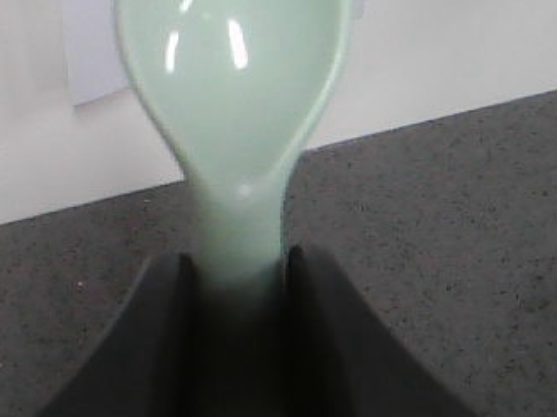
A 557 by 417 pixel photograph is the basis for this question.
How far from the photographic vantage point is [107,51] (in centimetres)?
46.6

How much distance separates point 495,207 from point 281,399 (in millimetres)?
490

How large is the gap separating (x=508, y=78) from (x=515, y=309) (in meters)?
0.195

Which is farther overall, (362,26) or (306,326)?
(362,26)

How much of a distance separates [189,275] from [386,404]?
0.036 meters

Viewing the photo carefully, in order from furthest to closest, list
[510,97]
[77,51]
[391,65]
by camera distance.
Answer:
[510,97], [391,65], [77,51]

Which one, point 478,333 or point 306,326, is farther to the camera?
point 478,333

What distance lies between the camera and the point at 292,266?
0.369 feet

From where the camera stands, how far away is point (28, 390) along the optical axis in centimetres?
47.6

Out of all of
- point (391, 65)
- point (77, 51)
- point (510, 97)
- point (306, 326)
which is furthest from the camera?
point (510, 97)

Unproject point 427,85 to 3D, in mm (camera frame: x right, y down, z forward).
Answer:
(109, -89, 612)

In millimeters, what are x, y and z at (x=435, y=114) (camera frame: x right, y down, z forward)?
(118, -71, 634)

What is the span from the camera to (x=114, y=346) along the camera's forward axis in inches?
3.60

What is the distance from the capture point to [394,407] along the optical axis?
0.082m

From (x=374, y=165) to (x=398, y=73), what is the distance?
0.221ft

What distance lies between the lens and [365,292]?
52.8 cm

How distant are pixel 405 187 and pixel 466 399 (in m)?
0.158

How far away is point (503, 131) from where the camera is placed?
629 millimetres

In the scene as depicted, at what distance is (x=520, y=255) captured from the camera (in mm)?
552

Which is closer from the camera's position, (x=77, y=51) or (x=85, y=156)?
(x=77, y=51)

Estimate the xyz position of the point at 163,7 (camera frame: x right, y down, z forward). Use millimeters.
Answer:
(-15, -26, 108)

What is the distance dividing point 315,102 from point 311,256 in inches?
0.83

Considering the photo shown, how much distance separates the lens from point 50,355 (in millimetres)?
490
